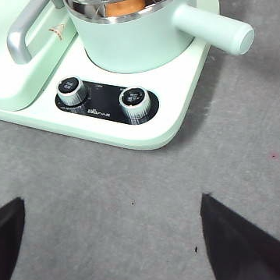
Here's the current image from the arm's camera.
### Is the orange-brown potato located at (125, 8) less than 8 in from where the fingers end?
No

